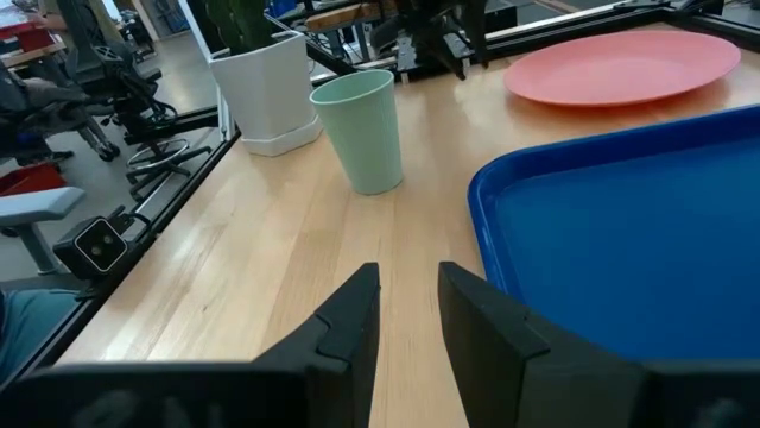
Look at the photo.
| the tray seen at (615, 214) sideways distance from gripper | 167mm to the right |
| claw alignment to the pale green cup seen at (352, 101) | 33mm to the left / 29mm up |
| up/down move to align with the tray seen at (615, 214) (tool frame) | 46mm down |
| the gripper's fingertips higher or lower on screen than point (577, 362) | higher |
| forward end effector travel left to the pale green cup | 245mm |
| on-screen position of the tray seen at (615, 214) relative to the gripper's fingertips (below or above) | above |
